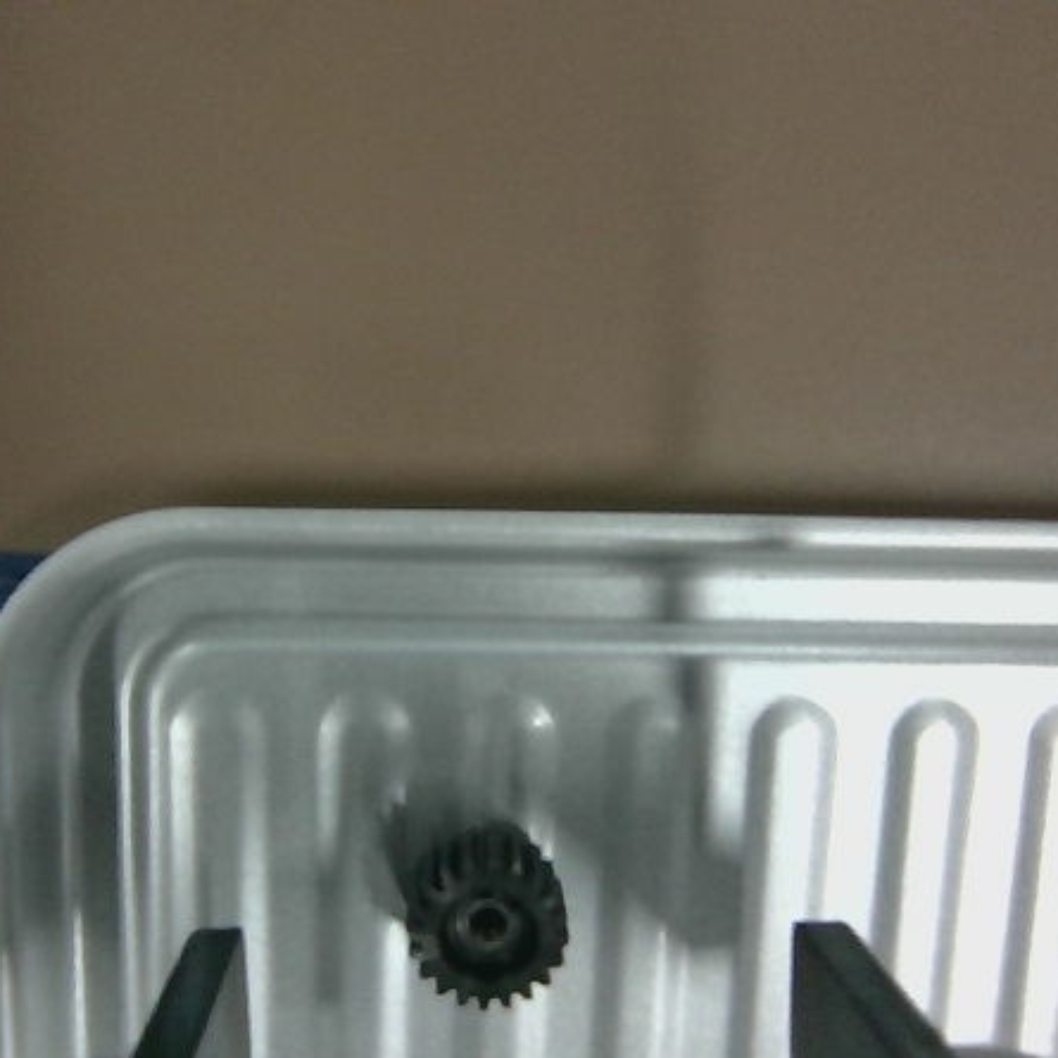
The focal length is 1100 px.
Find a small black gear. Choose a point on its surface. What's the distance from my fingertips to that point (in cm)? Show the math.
Where the fingertips would meet: pixel (515, 971), depth ~ 16.0 cm
Small black gear: pixel (488, 928), depth ~ 14.8 cm
Forward = object depth - fingertip depth = 14.8 - 16.0 = -1.2 cm
Right of the fingertips ~ -0.5 cm
Down from the fingertips ~ -1.0 cm
Distance = sqrt(forward**2 + right**2 + down**2) = sqrt((-1.2)**2 + (-0.5)**2 + (-1.0)**2) = 1.6 cm
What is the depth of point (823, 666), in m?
0.152
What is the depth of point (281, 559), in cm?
14.6
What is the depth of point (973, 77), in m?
0.143
